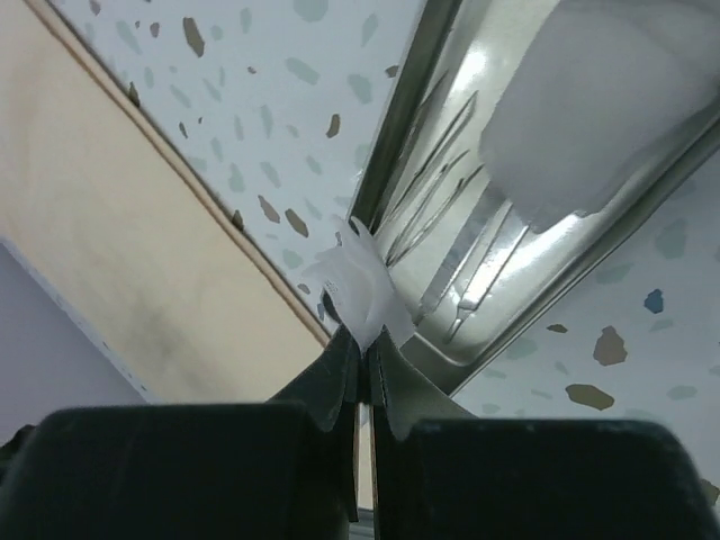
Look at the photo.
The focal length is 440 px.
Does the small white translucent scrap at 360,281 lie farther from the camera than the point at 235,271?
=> nope
